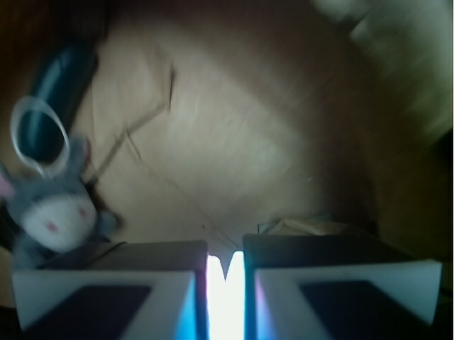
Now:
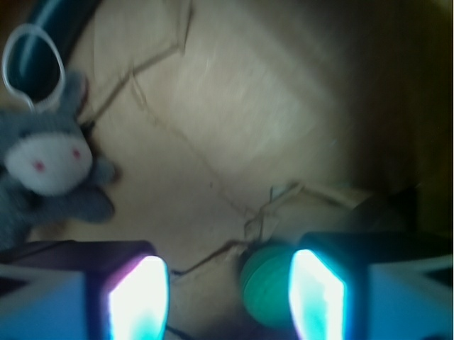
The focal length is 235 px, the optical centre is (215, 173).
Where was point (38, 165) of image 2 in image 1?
[51, 226]
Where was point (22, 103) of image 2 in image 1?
[34, 171]
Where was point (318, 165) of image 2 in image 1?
[299, 198]
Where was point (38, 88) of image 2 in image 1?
[46, 152]
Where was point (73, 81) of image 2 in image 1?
[76, 145]
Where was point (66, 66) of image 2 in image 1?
[69, 132]
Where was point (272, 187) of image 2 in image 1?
[259, 224]
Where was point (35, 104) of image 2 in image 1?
[45, 170]
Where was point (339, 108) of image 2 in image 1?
[312, 148]
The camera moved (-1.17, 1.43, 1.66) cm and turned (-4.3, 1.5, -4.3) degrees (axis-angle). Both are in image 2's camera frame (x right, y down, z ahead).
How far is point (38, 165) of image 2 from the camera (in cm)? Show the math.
Same point in image 1: (51, 226)
Lens distortion: too large to triangulate
Estimated depth: about 8.9 cm
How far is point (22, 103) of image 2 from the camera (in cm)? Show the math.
Same point in image 1: (34, 171)
Lens distortion: too large to triangulate
Estimated depth: about 9.8 cm
